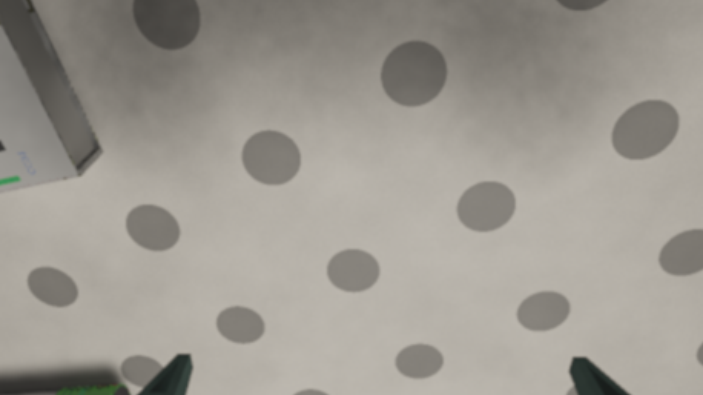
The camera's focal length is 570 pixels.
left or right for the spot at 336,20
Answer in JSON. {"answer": "left"}
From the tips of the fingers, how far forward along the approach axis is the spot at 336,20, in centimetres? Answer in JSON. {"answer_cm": 6.4}
